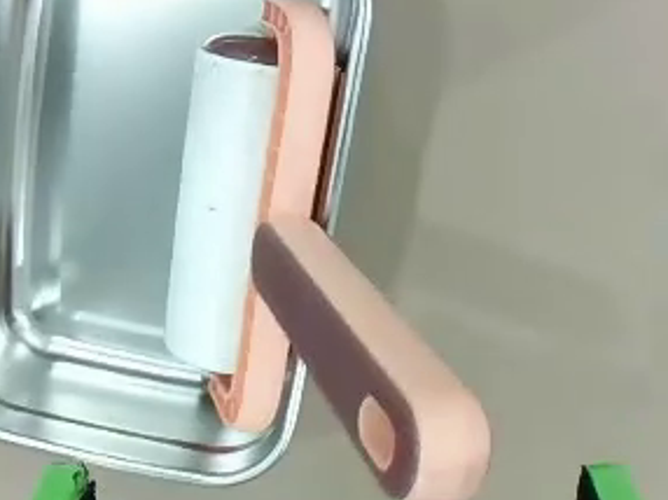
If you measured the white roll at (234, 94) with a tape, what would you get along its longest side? 10.3 cm
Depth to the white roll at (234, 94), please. 24.1 cm
